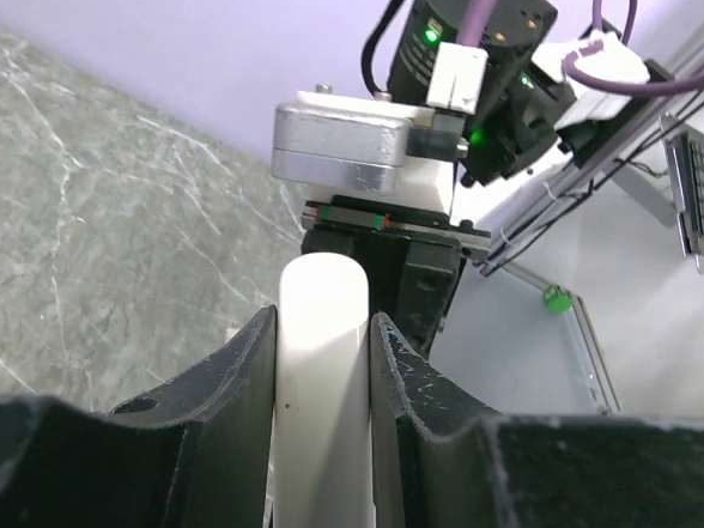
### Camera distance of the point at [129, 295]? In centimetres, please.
47.3 centimetres.

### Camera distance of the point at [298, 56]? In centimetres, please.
65.8 centimetres.

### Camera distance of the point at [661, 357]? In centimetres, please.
114.9 centimetres.

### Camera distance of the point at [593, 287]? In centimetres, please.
101.8 centimetres.

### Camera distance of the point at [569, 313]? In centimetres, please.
93.3 centimetres.

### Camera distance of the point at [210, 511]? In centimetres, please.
6.5 centimetres.

